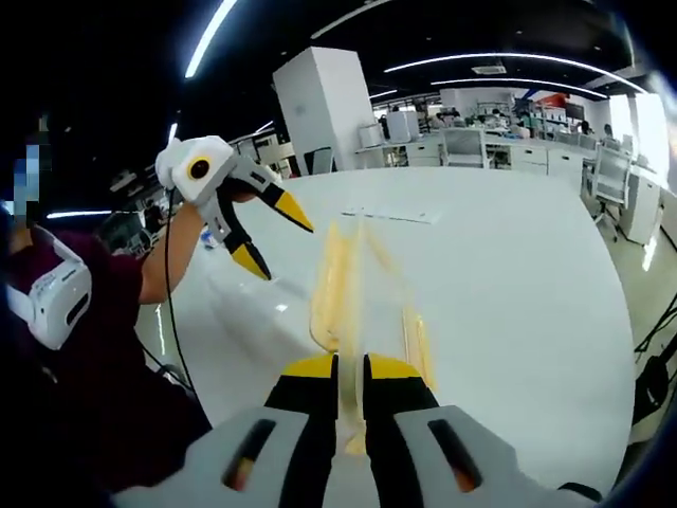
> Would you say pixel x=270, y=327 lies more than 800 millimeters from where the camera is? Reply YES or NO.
NO
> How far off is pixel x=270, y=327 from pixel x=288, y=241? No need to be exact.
I'd say 322 millimeters.
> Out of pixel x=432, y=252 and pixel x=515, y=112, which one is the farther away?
Pixel x=515, y=112, by depth.
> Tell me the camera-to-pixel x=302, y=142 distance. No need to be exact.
I'd estimate 3284 millimeters.
